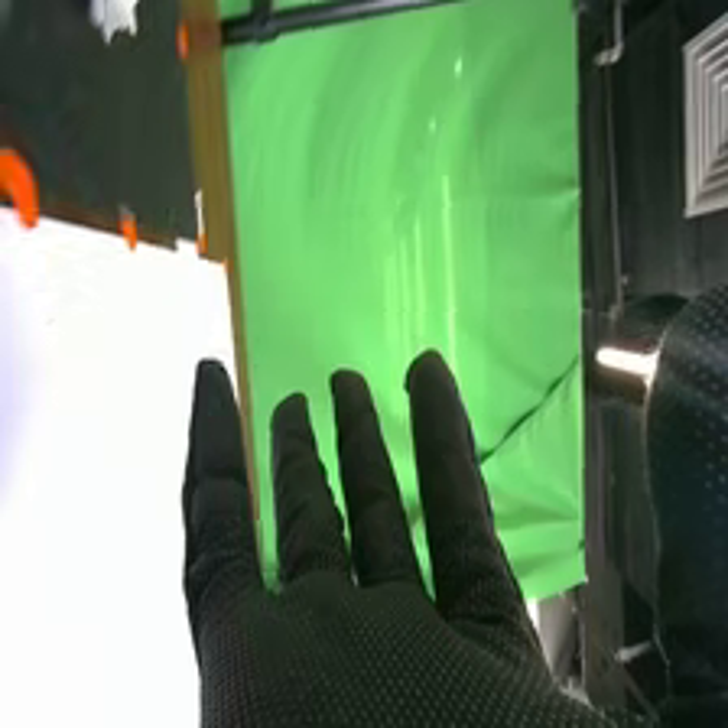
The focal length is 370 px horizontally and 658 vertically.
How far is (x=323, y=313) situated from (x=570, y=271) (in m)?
0.854

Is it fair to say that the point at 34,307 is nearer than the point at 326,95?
Yes

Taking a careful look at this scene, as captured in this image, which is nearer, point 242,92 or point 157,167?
point 157,167

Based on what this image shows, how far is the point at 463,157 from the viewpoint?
1274mm

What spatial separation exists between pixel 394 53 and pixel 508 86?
40.1 centimetres

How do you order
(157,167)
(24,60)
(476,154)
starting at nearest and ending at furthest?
(24,60) < (157,167) < (476,154)

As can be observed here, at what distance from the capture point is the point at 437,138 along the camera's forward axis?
1282mm

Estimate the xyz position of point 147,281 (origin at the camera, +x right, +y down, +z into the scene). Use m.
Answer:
(-0.159, -0.033, 0.263)

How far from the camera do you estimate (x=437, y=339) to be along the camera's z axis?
51.10 inches

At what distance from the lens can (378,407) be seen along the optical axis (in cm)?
134.7

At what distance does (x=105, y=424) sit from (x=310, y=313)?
3.660 feet

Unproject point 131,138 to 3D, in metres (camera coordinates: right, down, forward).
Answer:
(-0.163, -0.087, 0.252)

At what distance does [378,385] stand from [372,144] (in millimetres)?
484

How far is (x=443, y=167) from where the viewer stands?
128.0 cm

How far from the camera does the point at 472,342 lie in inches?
50.51

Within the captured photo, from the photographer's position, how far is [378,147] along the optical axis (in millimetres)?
1300

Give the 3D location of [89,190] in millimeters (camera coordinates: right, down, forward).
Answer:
(-162, -56, 212)

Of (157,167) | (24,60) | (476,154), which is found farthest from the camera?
(476,154)

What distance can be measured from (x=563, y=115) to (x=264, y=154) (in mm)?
1047

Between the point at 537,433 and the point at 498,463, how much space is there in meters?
0.143

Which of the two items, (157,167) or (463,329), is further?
(463,329)

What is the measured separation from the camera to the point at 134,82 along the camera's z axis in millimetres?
257

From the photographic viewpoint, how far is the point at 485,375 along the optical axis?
128.1cm
